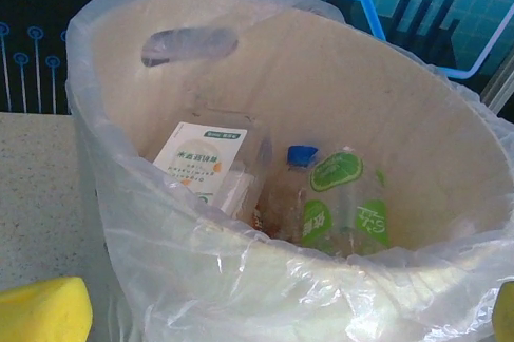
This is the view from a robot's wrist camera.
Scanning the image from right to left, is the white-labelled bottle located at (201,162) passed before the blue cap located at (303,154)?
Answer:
no
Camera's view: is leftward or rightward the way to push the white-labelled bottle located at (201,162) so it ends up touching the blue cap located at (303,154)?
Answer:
rightward
